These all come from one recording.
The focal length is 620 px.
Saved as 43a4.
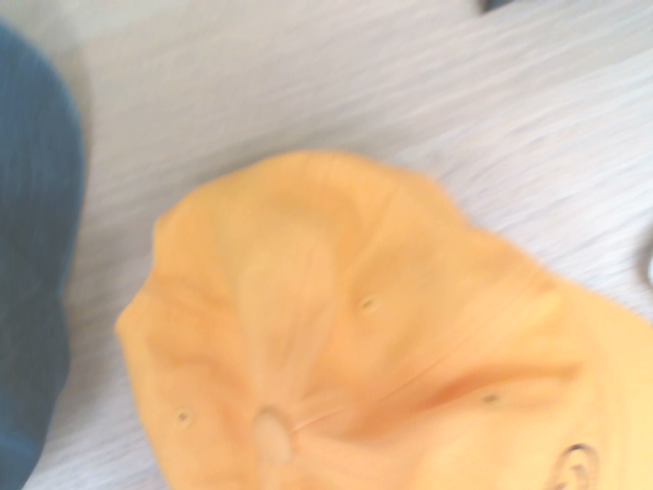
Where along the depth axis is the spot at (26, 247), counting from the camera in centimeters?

26.7 cm

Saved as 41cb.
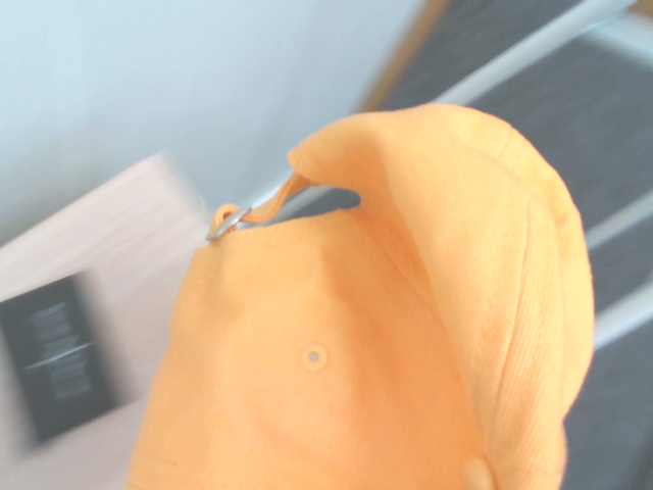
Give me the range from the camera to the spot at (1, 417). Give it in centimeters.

39.2 cm

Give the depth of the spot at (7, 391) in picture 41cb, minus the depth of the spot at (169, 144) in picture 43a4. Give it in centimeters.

11.8 cm

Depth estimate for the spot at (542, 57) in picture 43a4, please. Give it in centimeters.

28.2 cm

